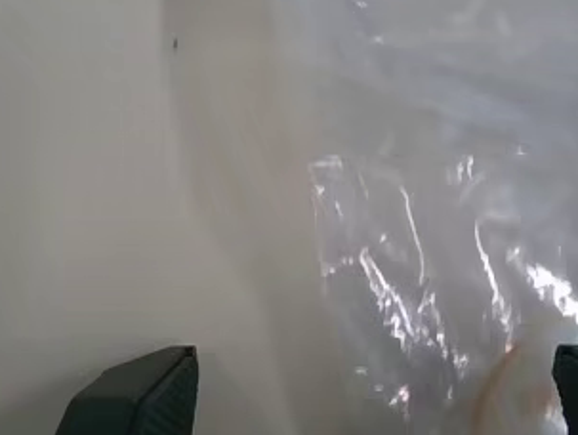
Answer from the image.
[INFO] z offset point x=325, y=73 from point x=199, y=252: 2.3 cm
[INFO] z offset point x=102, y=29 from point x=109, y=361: 3.0 cm
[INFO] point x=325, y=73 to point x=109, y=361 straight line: 6.3 cm
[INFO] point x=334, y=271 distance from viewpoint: 11.8 cm
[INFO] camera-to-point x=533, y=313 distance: 12.1 cm
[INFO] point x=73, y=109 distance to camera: 12.0 cm
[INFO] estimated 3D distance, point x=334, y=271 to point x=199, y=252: 2.2 cm
